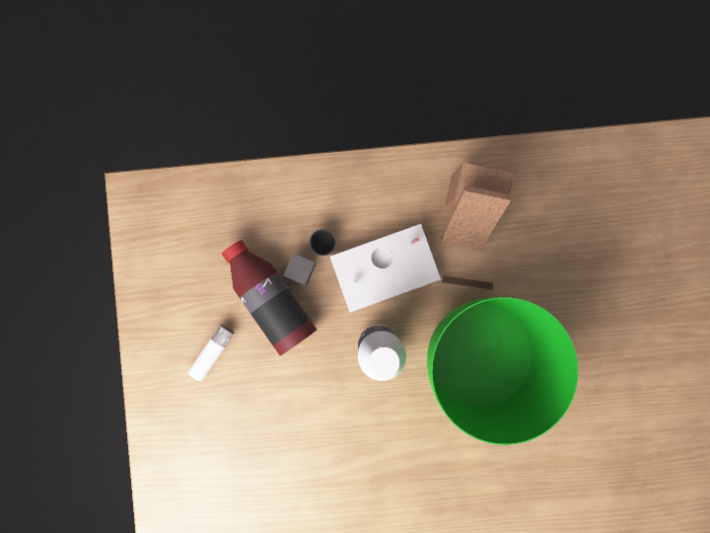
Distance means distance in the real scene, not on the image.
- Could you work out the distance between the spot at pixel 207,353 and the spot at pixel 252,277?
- 4 inches.
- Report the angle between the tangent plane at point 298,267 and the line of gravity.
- 90 deg.
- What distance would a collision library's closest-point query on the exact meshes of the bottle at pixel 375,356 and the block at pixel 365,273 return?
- 1 inch.
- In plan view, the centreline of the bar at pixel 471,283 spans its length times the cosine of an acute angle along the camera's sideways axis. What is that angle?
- 8 deg.
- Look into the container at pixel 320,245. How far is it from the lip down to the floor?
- 1 inch.
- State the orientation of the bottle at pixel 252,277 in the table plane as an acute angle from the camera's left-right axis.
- 55 deg.
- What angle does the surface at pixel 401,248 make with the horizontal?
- 0 deg.
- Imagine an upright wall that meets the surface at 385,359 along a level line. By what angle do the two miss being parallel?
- 90 deg.
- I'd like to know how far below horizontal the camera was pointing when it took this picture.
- 89 deg.
